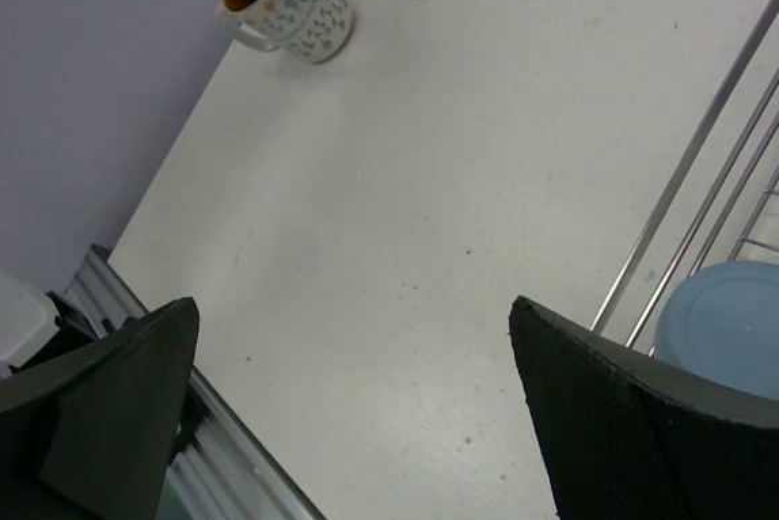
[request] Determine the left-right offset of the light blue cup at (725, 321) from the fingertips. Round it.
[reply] I'd say 13 centimetres right.
